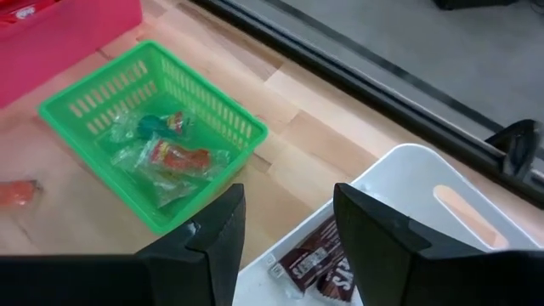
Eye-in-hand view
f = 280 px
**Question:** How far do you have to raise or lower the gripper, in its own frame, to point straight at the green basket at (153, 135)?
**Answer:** down: 2.0 cm

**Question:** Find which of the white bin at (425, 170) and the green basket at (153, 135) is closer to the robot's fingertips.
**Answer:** white bin

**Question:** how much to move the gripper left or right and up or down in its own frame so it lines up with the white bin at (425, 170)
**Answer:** right: 10.4 cm and down: 2.9 cm

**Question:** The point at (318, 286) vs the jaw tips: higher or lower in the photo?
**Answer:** lower

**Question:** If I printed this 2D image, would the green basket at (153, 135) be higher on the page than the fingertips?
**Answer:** yes

